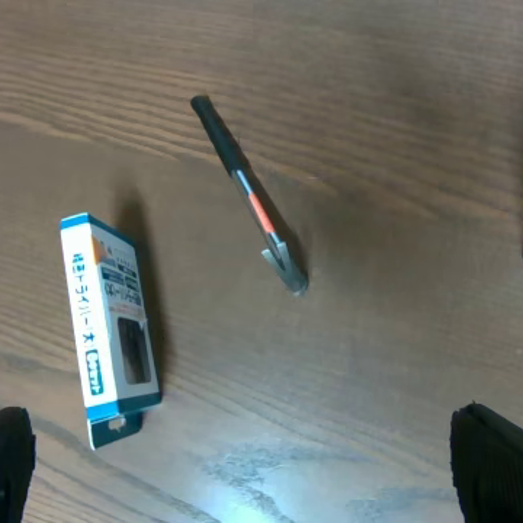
Which thirds line would the blue-and-white box at [99, 252] have to cross the centre of the frame to reach: right or left? right
Of right or left, which half of the picture contains the blue-and-white box at [99, 252]? left
